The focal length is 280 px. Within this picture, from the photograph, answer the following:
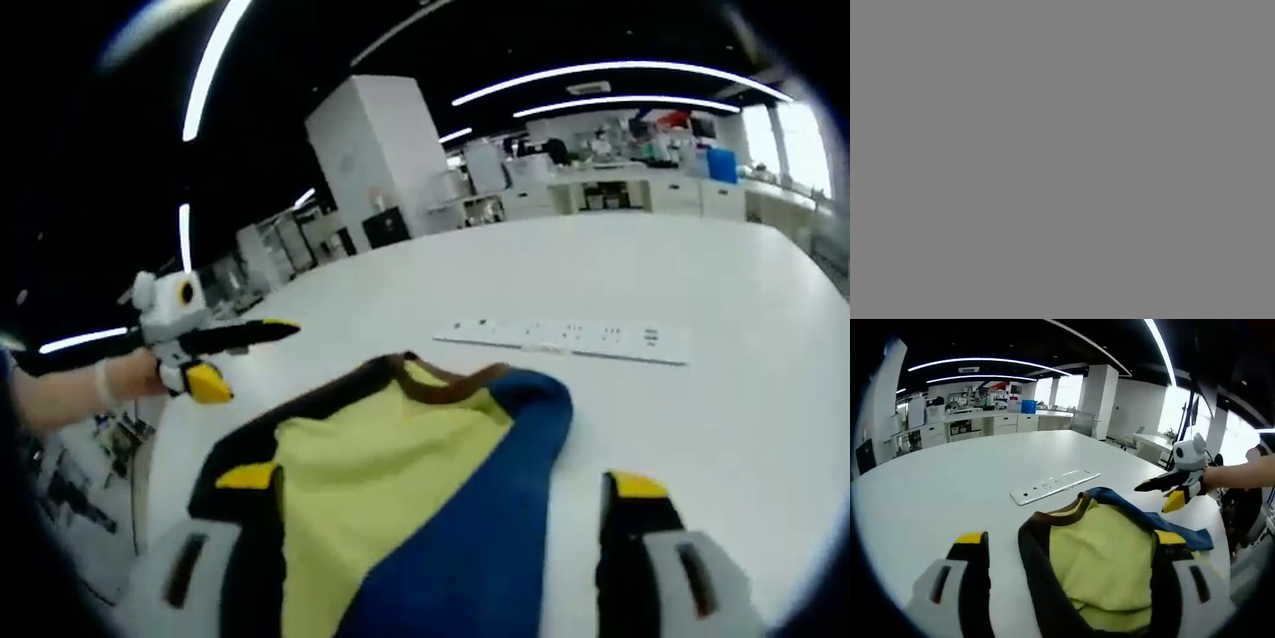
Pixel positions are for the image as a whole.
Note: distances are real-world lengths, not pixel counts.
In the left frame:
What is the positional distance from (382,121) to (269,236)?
13.649 feet

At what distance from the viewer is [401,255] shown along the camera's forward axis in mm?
880

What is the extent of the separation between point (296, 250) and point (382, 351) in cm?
625.6

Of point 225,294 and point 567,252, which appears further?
point 225,294

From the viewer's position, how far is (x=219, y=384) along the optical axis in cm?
16.0

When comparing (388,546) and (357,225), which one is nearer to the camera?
(388,546)

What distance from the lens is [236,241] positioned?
448.8 cm

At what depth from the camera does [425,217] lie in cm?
262.6

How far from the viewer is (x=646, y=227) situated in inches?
18.08

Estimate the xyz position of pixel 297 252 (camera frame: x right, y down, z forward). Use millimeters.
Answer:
(-3150, -2034, 5436)

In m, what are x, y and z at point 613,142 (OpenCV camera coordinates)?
(3.301, -3.798, 3.445)

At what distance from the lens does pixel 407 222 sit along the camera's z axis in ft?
8.276

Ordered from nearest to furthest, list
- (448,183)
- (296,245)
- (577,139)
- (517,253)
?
(517,253)
(448,183)
(577,139)
(296,245)

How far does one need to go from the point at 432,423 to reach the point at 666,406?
0.193 meters

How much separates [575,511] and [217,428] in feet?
1.719

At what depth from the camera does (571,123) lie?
3.882 m

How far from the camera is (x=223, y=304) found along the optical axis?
4435mm
